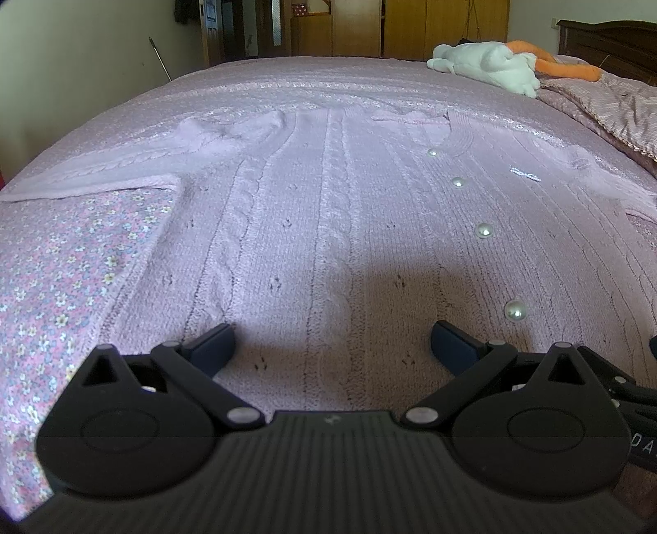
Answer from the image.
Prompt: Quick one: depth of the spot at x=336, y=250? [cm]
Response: Around 18.6 cm.

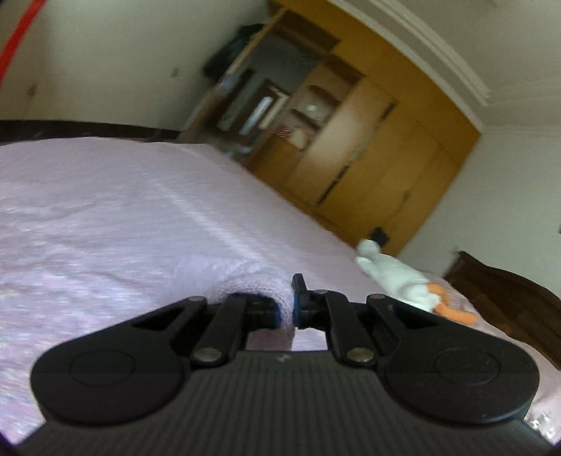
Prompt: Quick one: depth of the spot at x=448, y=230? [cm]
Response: Around 233.9 cm.

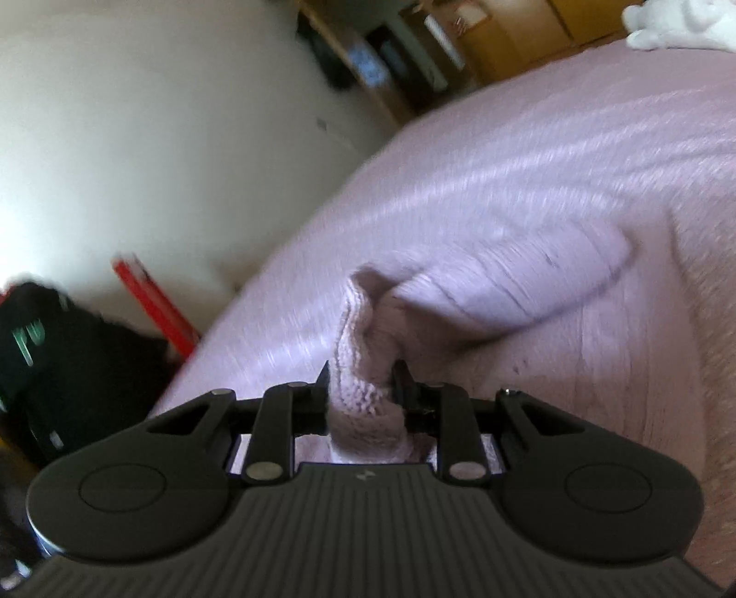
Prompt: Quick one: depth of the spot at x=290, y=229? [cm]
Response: Around 204.2 cm.

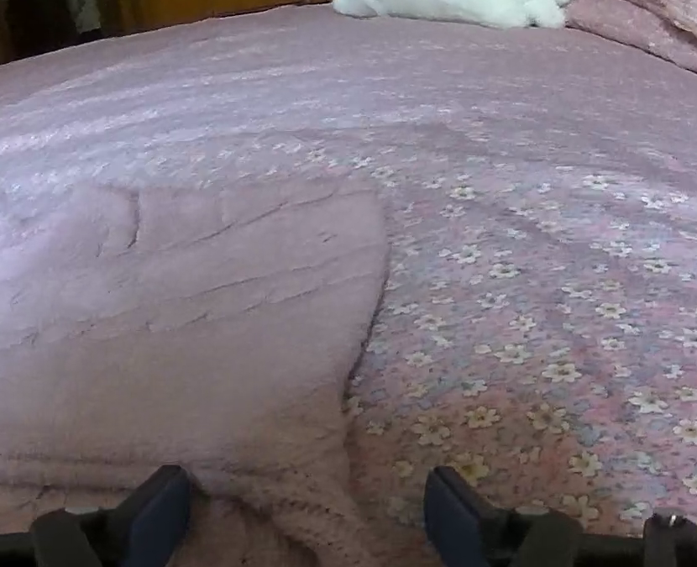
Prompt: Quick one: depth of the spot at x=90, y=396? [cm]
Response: Around 19.9 cm.

